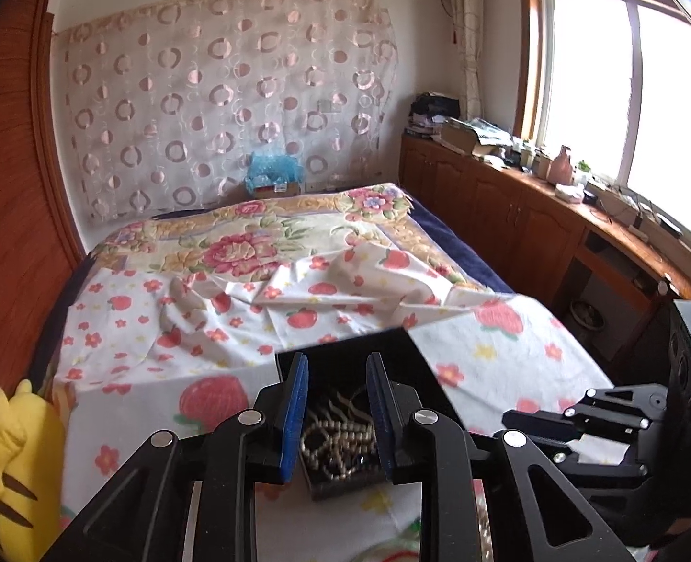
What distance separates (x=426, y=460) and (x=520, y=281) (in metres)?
1.56

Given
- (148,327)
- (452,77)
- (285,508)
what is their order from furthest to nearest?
(452,77), (148,327), (285,508)

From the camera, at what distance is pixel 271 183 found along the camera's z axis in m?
1.77

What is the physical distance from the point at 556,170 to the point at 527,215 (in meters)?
0.35

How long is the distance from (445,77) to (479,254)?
4.699 ft

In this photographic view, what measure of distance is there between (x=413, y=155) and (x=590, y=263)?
1.45m

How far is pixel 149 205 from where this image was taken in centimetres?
162.8

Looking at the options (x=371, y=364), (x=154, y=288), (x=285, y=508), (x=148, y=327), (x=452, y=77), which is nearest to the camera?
(x=371, y=364)

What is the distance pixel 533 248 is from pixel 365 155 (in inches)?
52.26

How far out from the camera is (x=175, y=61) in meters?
1.17

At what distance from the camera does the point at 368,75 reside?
1.65 m

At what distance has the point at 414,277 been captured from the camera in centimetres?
73.6

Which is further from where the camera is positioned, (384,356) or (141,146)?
(141,146)

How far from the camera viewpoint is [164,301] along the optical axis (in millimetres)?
753

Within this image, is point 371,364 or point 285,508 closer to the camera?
point 371,364

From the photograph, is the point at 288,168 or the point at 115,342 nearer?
the point at 115,342

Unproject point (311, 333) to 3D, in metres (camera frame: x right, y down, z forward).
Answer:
(-0.080, 0.125, 0.692)

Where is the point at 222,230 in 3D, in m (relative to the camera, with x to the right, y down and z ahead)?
(-0.493, -0.205, 1.106)

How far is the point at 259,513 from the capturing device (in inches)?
7.01

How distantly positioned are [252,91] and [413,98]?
1156mm

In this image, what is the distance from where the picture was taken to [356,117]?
181.1 centimetres

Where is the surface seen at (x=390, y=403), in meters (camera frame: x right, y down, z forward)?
(0.014, 0.039, 0.087)

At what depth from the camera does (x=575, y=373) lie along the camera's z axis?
29.4 cm
